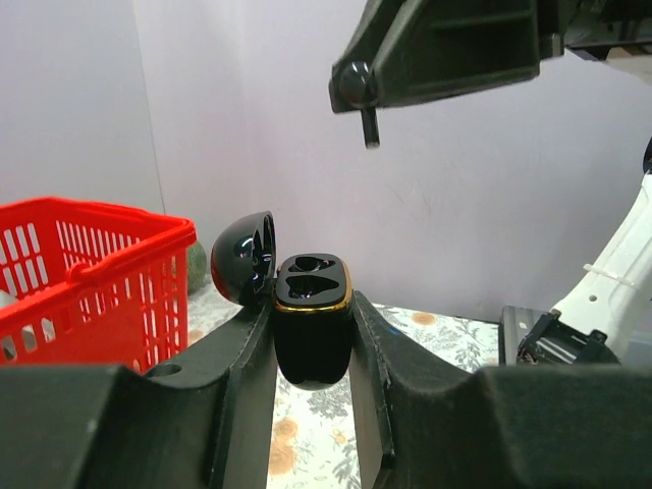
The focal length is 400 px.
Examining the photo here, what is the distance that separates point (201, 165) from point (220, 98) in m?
0.149

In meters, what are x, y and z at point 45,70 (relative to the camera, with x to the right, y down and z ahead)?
(-0.446, -0.290, 0.646)

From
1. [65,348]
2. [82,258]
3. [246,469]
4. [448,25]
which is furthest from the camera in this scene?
[82,258]

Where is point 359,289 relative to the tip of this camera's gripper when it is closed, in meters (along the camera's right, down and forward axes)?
(0.084, 0.066, 0.657)

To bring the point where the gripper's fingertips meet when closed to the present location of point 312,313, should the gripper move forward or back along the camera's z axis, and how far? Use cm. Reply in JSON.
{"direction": "back", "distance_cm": 3.6}

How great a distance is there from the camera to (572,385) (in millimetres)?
33

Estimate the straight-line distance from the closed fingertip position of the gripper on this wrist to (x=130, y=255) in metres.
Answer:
0.299

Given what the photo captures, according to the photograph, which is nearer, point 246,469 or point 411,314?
point 246,469

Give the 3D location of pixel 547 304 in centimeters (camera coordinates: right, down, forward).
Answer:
(40.0, 9.7, 69.0)

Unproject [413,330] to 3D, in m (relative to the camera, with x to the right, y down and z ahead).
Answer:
(0.160, 0.139, 0.673)

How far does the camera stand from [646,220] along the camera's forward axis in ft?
1.297

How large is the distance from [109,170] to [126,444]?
33.74 inches

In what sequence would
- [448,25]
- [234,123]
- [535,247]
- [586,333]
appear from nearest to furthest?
[448,25] → [586,333] → [535,247] → [234,123]

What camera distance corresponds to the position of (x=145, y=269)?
1.346 ft

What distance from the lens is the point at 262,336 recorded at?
0.097 meters

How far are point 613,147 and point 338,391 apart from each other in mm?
528

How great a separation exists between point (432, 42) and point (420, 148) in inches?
21.59

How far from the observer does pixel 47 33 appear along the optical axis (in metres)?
0.640

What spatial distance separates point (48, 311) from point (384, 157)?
545 millimetres

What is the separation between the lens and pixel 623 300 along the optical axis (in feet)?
1.263

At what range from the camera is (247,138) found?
2.570ft

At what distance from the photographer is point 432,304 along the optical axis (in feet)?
2.501

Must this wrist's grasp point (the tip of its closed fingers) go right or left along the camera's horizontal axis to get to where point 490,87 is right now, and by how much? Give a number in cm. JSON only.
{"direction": "right", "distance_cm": 7.2}

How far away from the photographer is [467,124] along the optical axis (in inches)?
24.86

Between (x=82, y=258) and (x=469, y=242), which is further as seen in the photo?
(x=469, y=242)

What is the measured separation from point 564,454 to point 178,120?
90.1cm

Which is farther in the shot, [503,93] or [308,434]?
[503,93]
